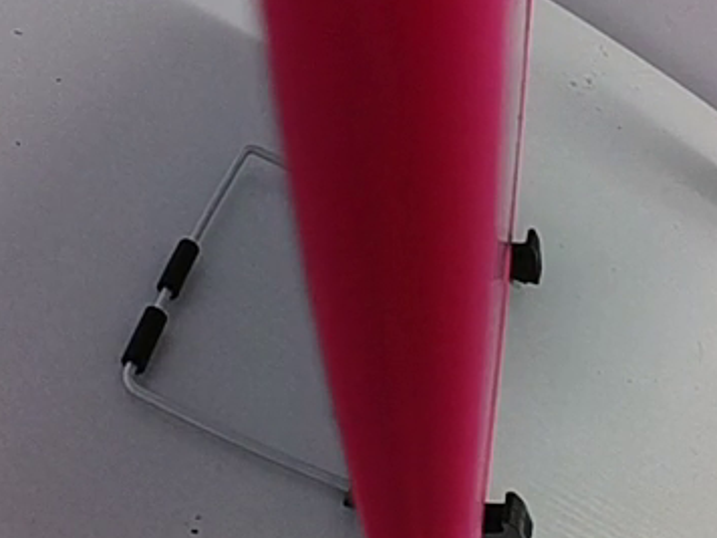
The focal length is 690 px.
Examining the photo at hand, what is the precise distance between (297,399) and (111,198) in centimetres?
13.3

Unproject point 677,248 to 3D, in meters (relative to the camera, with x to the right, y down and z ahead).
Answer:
(0.225, -0.014, 0.448)

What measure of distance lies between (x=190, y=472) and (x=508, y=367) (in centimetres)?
16.3

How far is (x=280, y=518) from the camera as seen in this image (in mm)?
247

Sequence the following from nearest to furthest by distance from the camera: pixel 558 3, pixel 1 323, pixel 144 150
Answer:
pixel 1 323, pixel 144 150, pixel 558 3

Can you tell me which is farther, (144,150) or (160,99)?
(160,99)

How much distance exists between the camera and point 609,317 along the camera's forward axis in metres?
0.38

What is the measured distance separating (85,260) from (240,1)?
255 mm

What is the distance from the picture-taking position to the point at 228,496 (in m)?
0.25

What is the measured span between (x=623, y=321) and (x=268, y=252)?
0.21 metres

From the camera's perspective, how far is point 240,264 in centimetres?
31.8

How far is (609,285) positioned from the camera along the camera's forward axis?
39.5cm

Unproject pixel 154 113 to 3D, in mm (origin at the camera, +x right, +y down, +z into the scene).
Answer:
(-114, -84, 362)

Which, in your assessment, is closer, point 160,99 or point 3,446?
point 3,446

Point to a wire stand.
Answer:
(180, 266)

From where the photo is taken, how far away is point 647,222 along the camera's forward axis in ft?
1.49

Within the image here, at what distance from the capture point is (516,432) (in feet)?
1.00

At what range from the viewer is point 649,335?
1.240 ft
